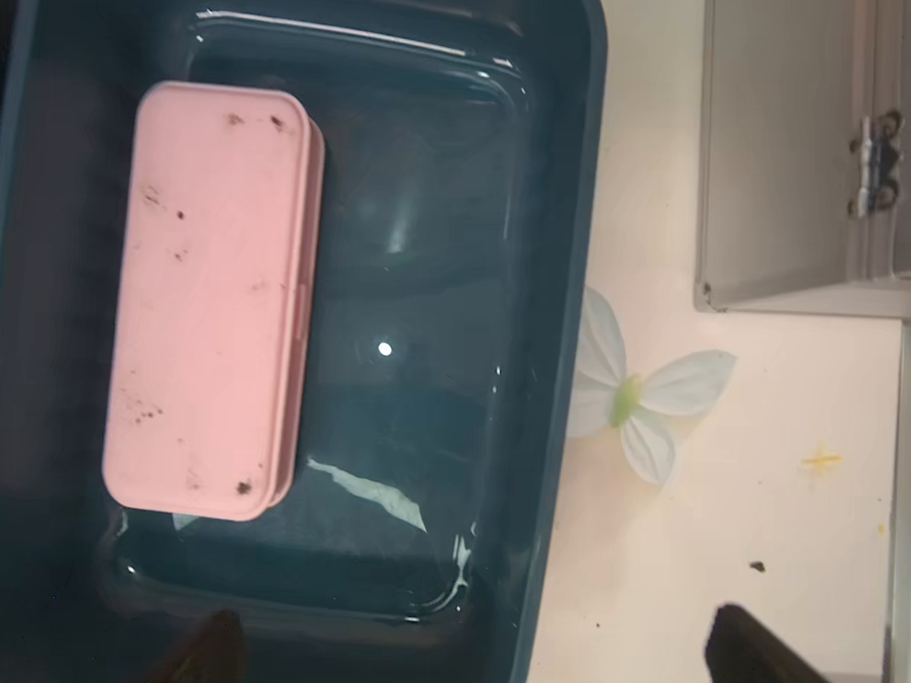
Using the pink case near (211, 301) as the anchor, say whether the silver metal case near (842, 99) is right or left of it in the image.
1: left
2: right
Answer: 2
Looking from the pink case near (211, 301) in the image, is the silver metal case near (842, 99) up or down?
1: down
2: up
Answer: 2
